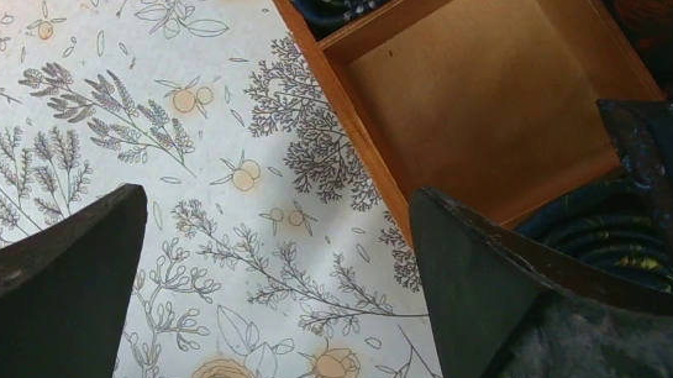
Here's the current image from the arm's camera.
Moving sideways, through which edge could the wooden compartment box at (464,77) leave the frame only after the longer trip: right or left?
left
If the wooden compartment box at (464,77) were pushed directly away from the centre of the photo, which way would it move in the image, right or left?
right
